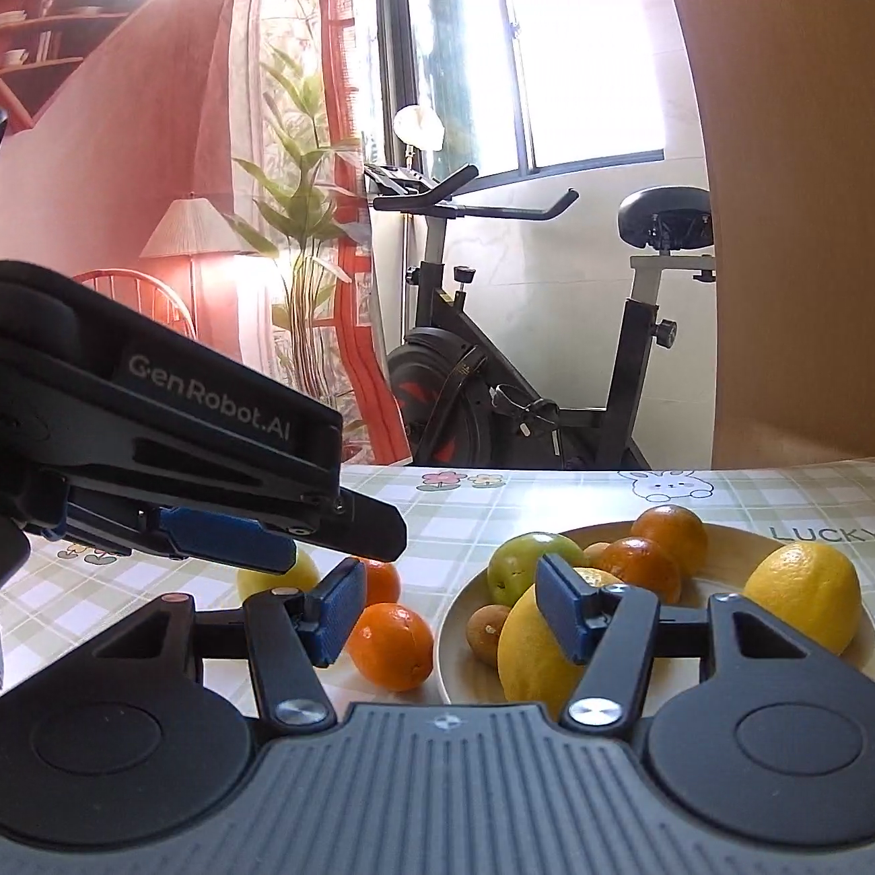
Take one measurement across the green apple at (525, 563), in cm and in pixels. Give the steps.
True size ~ 4.5 cm
Edges: (488, 585), (569, 539)
Size in pixels = sqrt((569 - 488)**2 + (585 - 539)**2) = 93 px
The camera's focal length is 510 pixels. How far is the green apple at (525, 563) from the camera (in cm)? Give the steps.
Depth = focal length * true size / size in pixels = 510 * 4.5 / 93 = 24.7 cm
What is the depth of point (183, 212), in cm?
86.0
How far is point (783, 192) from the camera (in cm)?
40.1
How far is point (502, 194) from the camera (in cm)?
136.5
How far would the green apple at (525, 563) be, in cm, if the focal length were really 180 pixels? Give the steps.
Depth = focal length * true size / size in pixels = 180 * 4.5 / 93 = 8.7 cm
